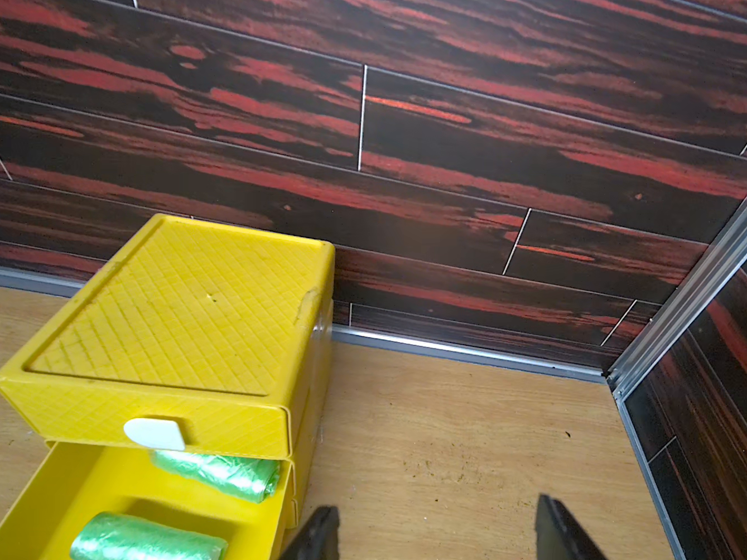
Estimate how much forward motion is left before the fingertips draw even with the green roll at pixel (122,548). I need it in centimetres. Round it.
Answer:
12 cm
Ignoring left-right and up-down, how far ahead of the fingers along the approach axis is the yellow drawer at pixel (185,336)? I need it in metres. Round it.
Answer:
0.19 m
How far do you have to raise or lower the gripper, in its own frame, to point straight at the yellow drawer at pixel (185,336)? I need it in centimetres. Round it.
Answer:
down 6 cm
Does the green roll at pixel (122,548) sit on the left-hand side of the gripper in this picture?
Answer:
yes
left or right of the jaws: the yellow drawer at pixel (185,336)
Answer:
left
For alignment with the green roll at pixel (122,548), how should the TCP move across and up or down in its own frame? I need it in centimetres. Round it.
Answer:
left 24 cm, then down 19 cm
